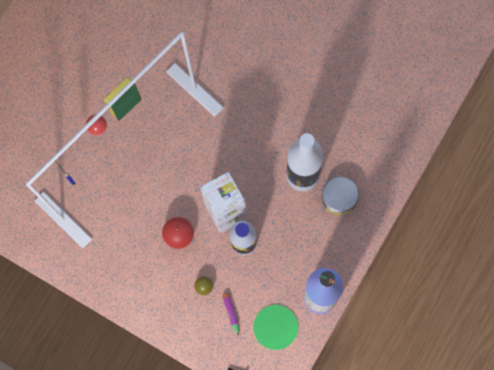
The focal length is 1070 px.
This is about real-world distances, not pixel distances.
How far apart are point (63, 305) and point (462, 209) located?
1.180m

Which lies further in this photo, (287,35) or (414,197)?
(414,197)

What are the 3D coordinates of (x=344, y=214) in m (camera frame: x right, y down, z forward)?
(0.223, 0.068, 2.442)

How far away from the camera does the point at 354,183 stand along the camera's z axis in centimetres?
242.3

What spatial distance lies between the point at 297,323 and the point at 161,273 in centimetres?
32.6

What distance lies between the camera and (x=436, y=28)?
253.9cm

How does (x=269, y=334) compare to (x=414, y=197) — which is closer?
(x=269, y=334)

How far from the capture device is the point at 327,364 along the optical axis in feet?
9.850

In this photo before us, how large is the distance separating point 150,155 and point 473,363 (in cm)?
114.7

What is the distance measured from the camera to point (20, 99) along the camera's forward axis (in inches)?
99.33

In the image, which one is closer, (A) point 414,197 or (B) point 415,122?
(B) point 415,122

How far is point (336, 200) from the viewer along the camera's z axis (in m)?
2.415

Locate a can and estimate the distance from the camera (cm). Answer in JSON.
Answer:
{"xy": [340, 195], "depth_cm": 241.7}

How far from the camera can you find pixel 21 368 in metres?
3.019

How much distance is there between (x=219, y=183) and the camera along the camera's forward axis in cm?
225.5

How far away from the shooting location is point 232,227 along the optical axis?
232.0 centimetres

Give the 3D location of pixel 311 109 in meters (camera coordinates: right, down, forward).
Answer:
(0.151, -0.176, 2.500)

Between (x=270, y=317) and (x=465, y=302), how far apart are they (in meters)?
0.857

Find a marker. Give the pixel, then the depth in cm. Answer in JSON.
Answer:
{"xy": [231, 312], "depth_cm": 238.1}
